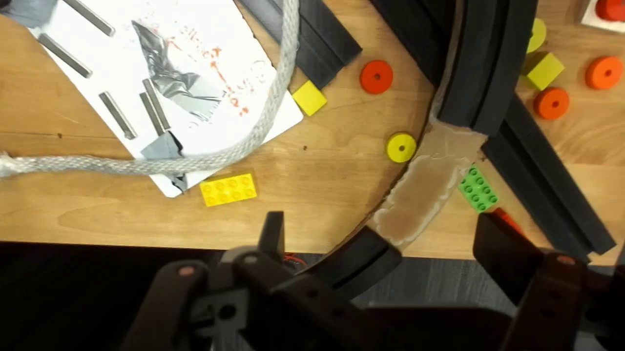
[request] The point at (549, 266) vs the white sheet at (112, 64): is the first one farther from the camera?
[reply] no
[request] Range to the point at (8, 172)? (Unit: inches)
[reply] 16.8 inches
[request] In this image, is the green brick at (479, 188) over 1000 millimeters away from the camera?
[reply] no
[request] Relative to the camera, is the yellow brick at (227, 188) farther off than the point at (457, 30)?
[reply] yes
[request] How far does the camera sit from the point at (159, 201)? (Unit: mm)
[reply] 467 millimeters
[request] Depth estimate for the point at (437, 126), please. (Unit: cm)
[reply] 41.6 centimeters
